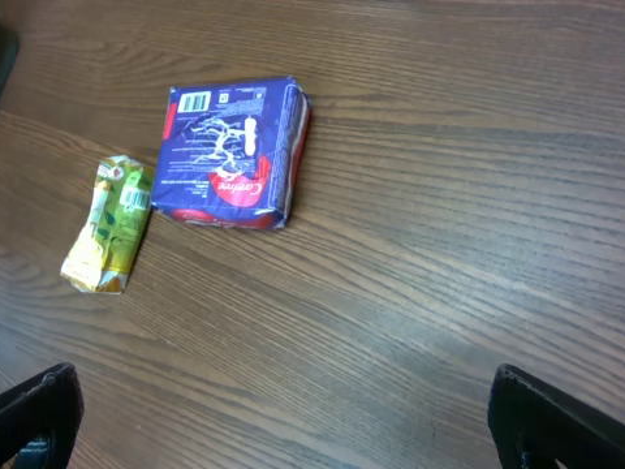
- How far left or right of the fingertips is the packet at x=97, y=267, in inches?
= left 7.1
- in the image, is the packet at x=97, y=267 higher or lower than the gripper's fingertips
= higher
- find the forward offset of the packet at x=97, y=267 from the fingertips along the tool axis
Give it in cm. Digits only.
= 28.0
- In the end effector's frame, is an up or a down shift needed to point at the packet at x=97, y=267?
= down
